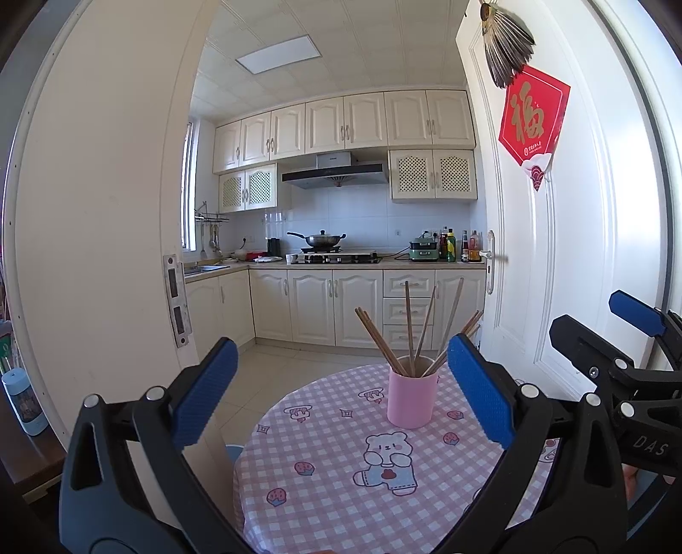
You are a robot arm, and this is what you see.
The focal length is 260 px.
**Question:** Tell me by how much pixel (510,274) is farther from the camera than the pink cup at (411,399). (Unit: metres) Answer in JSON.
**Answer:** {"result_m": 0.42}

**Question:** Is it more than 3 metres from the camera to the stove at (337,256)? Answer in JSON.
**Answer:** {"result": false}

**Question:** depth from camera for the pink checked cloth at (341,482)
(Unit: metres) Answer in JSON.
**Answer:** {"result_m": 0.26}

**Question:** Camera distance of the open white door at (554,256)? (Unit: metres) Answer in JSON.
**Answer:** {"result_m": 0.52}

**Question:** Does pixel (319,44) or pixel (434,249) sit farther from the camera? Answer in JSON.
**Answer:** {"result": "pixel (434,249)"}

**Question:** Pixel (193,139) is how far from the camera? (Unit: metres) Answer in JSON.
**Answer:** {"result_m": 2.22}

